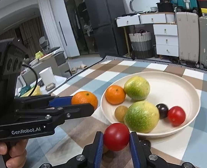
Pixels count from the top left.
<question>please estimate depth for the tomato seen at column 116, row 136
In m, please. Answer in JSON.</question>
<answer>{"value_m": 0.105}</answer>
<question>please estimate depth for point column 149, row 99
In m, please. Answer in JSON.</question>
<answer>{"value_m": 0.230}</answer>
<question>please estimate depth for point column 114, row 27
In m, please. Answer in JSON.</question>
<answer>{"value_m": 1.882}</answer>
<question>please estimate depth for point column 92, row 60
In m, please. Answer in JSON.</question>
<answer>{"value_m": 2.561}</answer>
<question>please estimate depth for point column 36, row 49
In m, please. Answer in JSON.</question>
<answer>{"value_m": 4.286}</answer>
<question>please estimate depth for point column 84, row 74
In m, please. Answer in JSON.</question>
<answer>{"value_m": 0.477}</answer>
